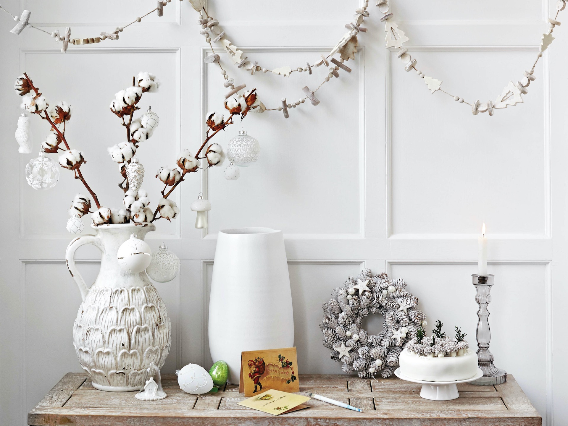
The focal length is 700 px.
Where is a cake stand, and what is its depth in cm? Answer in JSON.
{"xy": [440, 386], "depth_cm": 154.3}
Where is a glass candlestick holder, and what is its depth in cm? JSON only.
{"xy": [485, 333], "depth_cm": 168.2}
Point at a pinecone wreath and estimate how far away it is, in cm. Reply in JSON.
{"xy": [354, 314], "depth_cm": 172.2}
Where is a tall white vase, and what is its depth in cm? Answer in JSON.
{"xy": [248, 296], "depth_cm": 161.0}
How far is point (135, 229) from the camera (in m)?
1.590
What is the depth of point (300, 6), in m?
1.770
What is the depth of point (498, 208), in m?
1.775
